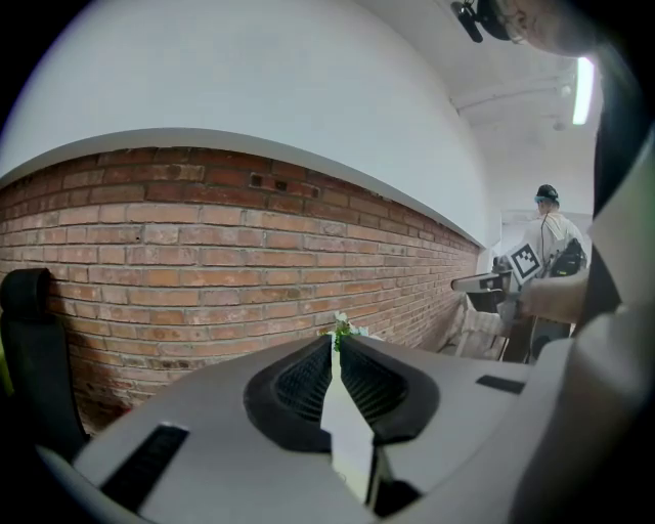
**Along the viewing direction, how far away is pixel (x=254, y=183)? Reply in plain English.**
407 mm or so.

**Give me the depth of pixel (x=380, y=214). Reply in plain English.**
Pixel (x=380, y=214) sits about 684 mm away.

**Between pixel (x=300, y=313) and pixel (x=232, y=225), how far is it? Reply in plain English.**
Around 369 mm.

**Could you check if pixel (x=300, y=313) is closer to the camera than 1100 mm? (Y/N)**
Y

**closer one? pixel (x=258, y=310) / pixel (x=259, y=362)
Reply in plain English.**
Pixel (x=259, y=362) is the nearer one.

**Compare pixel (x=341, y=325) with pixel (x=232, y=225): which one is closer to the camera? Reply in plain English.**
Should be pixel (x=232, y=225).

